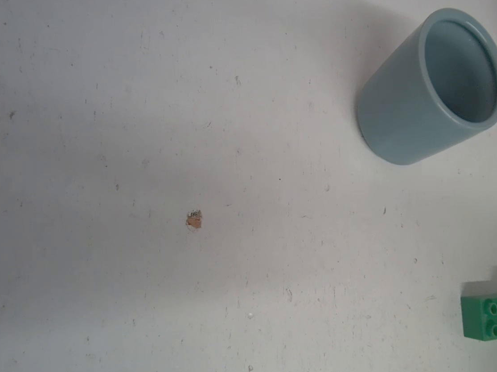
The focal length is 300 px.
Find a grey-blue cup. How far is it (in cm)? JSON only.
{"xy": [432, 97], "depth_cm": 17.9}
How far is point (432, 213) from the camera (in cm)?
26.2
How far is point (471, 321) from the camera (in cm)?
25.4
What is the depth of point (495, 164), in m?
0.301
